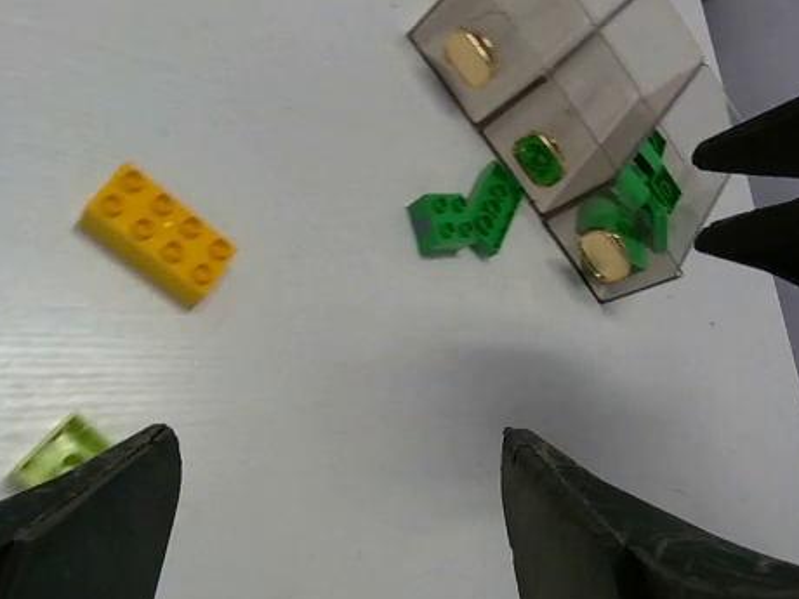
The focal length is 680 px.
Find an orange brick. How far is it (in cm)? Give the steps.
Position in the image: (160, 235)
Edge pixels: (99, 191), (218, 281)
Size in pixels = sqrt((218 - 99)^2 + (281 - 191)^2) = 149 px
Physical size ≈ 6.3 cm
Distance from the camera = focal length * physical size / size in pixels = 680 * 6.3 / 149 = 28.8 cm
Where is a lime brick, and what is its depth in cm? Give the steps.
Position in the image: (61, 450)
Edge pixels: (9, 485), (94, 428)
Size in pixels = sqrt((94 - 9)^2 + (485 - 428)^2) = 102 px
Physical size ≈ 4.1 cm
Distance from the camera = focal length * physical size / size in pixels = 680 * 4.1 / 102 = 27.3 cm
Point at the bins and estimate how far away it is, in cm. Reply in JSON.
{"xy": [532, 4], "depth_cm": 54.8}
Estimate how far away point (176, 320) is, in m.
0.321
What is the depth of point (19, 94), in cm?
30.5
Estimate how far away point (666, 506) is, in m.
0.489
